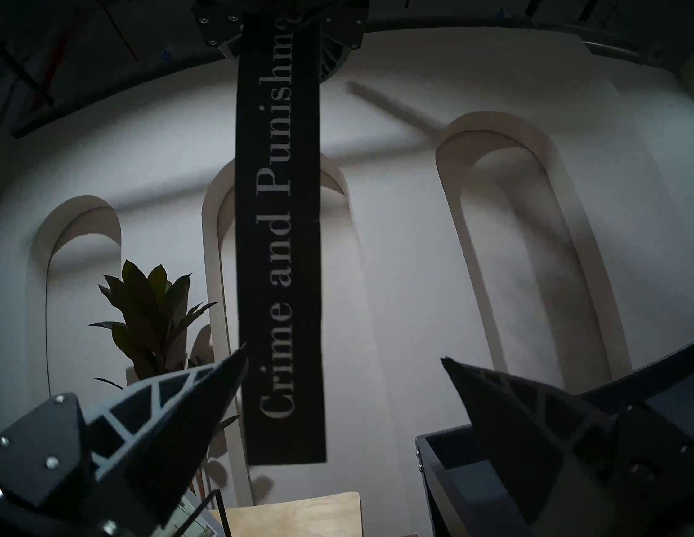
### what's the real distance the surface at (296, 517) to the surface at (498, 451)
~2 feet

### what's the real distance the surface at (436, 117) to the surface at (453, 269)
~3 feet

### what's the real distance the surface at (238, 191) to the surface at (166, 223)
~6 feet

